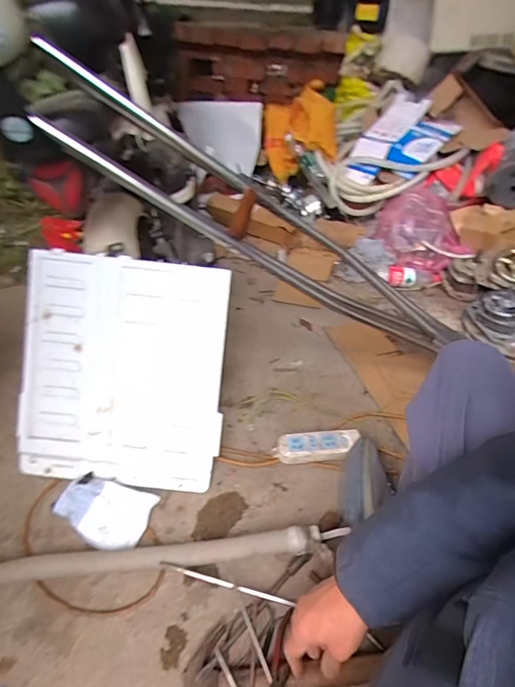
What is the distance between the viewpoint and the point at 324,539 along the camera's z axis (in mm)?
679

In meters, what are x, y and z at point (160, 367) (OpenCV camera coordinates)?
(-0.178, 0.045, 0.788)

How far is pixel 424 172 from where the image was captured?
4.538ft

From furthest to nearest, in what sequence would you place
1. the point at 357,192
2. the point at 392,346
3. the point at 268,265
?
the point at 357,192
the point at 392,346
the point at 268,265

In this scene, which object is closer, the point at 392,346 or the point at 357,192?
the point at 392,346

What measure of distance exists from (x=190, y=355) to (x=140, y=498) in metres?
0.263

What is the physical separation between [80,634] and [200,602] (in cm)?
17.3

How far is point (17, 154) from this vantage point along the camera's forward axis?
0.592 m

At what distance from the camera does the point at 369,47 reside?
1.508 meters

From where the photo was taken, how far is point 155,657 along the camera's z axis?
0.596 metres

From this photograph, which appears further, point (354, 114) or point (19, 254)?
point (354, 114)

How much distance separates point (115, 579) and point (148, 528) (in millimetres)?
89

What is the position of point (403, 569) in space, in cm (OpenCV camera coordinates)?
(14.1, 21.8, 41.4)

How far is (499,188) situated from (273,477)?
43.89 inches

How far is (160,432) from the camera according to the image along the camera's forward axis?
2.573ft

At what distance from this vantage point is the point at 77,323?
2.498ft

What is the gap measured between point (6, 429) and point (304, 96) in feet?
4.490

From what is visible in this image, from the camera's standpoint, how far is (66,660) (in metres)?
0.588

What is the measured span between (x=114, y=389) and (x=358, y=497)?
46.3 centimetres

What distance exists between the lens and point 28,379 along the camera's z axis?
0.766 meters

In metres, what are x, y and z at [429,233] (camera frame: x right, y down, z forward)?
(0.533, -0.343, 1.328)

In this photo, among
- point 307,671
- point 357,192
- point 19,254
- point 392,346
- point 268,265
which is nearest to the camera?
point 307,671

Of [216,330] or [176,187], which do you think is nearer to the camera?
[216,330]
